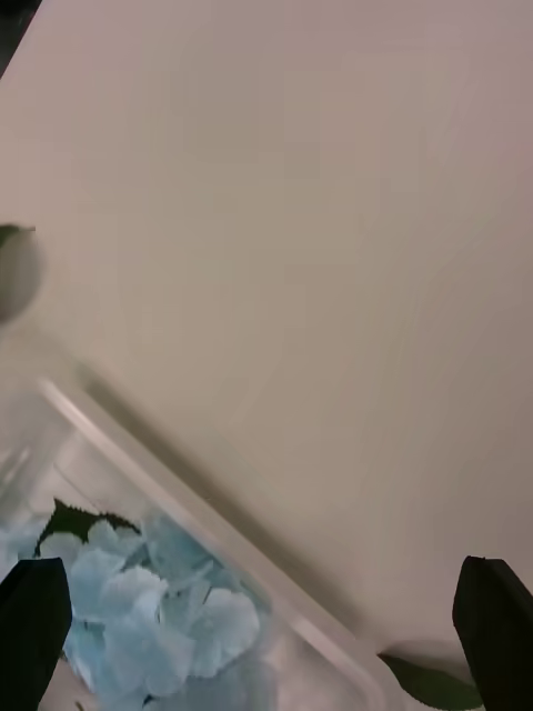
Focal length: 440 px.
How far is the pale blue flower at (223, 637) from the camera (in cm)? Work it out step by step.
Physical size ≈ 4.4 cm
Edge pixels: (195, 622), (246, 649)
Size in pixels = sqrt((246 - 195)^2 + (649 - 622)^2) = 58 px
Depth = focal length * physical size / size in pixels = 440 * 4.4 / 58 = 33.4 cm
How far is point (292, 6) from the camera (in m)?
0.308
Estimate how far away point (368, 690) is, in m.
0.289
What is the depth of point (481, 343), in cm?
29.2
